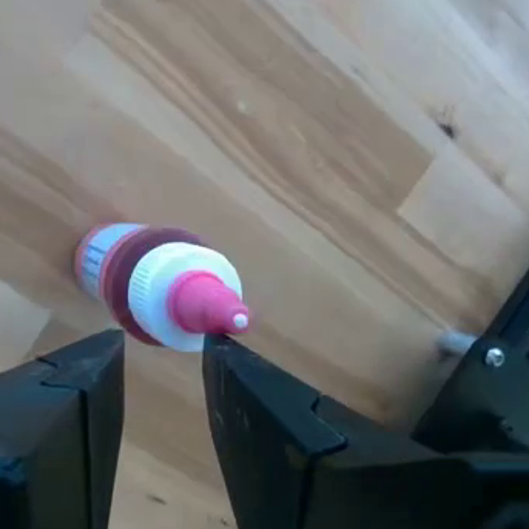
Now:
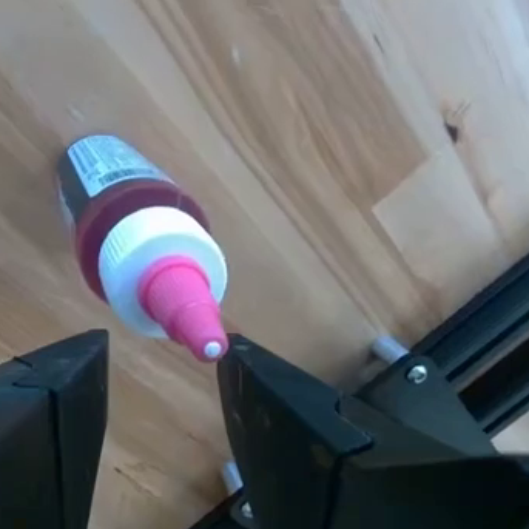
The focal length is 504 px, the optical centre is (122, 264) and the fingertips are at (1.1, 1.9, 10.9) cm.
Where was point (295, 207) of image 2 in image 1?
[328, 225]
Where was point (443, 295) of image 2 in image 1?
[494, 280]
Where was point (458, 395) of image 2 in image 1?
out of view
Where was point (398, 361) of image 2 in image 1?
[471, 348]
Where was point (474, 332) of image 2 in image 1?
out of view
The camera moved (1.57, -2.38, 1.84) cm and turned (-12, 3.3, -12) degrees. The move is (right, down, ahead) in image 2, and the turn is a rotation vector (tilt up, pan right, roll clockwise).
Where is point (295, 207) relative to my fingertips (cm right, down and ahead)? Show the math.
Same point in image 1: (328, 225)
Lens distortion: small
Without the rotation = (328, 225) rotated by (12, -3.3, 12) degrees = (315, 160)
Shift in y = 160 − 207 = -47 px
Pixels from centre = 160 − 264 = -104 px
Depth = (focal length × move down − pixels from centre × move ahead) ÷ shift = (504 × (-2.38) − (-104) × 1.84) ÷ (-47) = (-1199.52 − (-191.36)) ÷ (-47) = -1008.16 ÷ (-47) = 21.5 cm
Right of the camera = (x − centre x) × depth ÷ focal length = (295 − 122) × 21.5 ÷ 504 = 7.4 cm
Down from the camera = (y − centre y) × depth ÷ focal length = (207 − 264) × 21.5 ÷ 504 = -2.4 cm
From the fingertips = (right, down, depth) − fingertips = (7.4, -2.4, 21.5) − (1.1, 1.9, 10.9) = (6.3, -4.3, 10.6) cm
Between the fingers? no
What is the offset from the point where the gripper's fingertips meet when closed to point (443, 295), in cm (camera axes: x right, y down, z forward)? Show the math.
Same point in image 1: (494, 280)
Lens distortion: small
Without the rotation = (494, 280) rotated by (12, -3.3, 12) degrees = (451, 248)
Shift in y = 248 − 295 = -47 px
Pixels from centre = 248 − 264 = -16 px
Depth = (focal length × move down − pixels from centre × move ahead) ÷ shift = (504 × (-2.38) − (-16) × 1.84) ÷ (-47) = (-1199.52 − (-29.44)) ÷ (-47) = -1170.08 ÷ (-47) = 24.9 cm
Right of the camera = (x − centre x) × depth ÷ focal length = (443 − 122) × 24.9 ÷ 504 = 15.9 cm
Down from the camera = (y − centre y) × depth ÷ focal length = (295 − 264) × 24.9 ÷ 504 = 1.5 cm
From the fingertips = (right, down, depth) − fingertips = (15.9, 1.5, 24.9) − (1.1, 1.9, 10.9) = (14.8, -0.4, 14.0) cm
Between the fingers? no
